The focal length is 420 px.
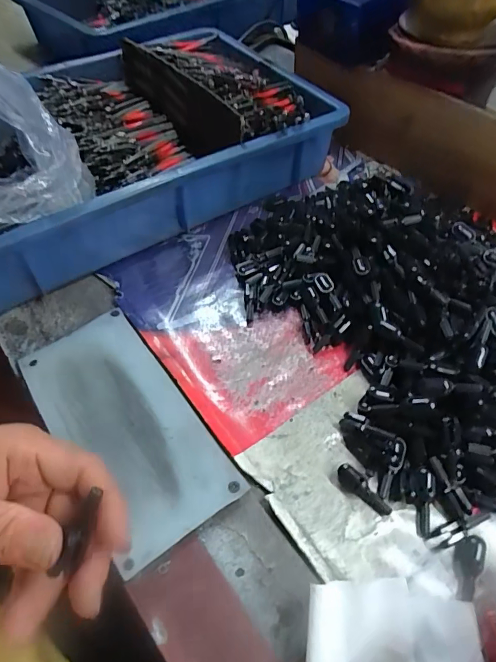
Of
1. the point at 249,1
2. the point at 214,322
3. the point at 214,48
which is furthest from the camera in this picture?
the point at 249,1

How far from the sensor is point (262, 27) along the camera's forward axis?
703 millimetres

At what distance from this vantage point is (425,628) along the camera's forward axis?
0.23 m

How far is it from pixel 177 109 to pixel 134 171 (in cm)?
12.2

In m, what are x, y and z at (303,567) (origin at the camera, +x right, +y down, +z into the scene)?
(0.036, 0.152, 0.268)

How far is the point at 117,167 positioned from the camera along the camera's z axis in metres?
0.44

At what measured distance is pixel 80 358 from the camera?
0.35 metres

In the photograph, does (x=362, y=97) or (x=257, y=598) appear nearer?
(x=257, y=598)

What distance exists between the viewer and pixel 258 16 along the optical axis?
710mm

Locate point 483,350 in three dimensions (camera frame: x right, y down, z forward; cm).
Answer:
(17.4, 1.4, 30.7)

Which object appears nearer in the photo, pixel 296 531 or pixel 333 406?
pixel 296 531

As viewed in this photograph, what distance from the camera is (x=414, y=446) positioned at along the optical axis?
30.1 cm

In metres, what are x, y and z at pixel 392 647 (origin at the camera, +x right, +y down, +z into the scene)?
(0.080, 0.176, 0.230)

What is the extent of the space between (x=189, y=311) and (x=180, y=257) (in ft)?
0.24

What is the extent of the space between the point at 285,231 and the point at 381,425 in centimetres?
22.1

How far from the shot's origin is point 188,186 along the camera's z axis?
408 millimetres

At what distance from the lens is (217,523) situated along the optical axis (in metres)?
0.28

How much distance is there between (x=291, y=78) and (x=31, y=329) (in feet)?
1.34

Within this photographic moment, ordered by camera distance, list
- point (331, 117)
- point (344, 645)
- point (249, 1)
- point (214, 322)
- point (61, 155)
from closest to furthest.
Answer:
point (344, 645) < point (61, 155) < point (214, 322) < point (331, 117) < point (249, 1)

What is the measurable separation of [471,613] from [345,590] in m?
0.07

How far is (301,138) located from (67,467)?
386 millimetres

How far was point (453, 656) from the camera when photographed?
0.23 m

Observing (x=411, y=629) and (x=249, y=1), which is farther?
(x=249, y=1)
